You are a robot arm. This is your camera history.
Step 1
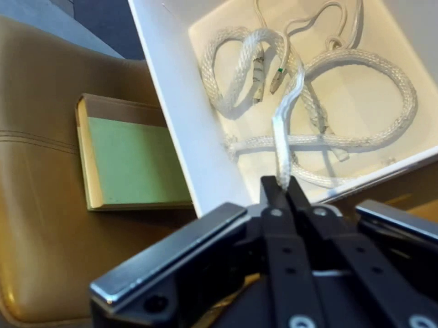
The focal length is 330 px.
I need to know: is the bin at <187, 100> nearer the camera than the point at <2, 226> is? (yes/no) No.
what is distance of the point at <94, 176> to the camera 36.8 cm.
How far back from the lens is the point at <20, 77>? 37.4 cm.
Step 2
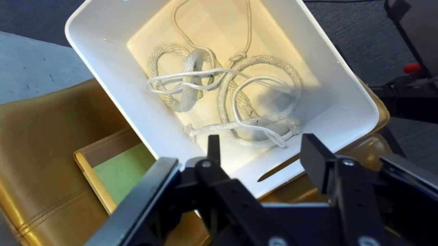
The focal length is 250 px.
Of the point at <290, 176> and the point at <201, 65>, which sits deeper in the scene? The point at <201, 65>.
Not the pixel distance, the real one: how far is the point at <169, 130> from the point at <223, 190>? 38.9 cm.
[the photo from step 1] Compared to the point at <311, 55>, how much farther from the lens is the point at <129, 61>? 7.6 cm.
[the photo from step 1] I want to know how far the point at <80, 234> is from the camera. 34.0 cm.
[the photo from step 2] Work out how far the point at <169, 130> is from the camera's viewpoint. 47.3 cm.
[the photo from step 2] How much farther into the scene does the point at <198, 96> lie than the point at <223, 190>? 41.4 cm.
